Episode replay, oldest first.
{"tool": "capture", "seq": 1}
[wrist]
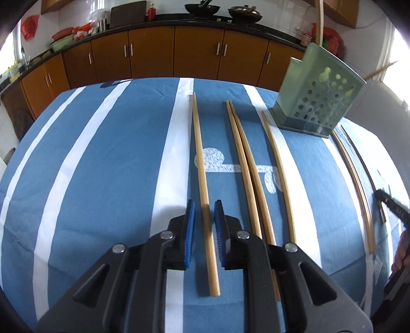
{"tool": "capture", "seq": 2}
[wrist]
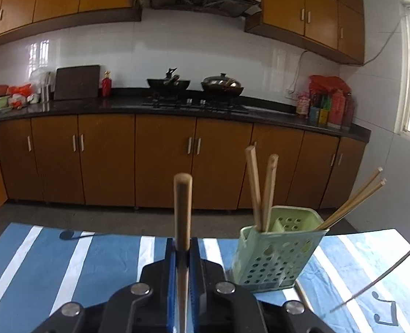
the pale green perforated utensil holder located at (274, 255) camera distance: 29.8 centimeters
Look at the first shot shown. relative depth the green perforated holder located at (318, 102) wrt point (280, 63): -85.2 centimeters
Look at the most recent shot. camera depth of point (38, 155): 122.7 centimeters
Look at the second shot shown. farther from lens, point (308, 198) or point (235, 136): Point (308, 198)
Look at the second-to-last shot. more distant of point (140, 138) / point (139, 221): Point (140, 138)
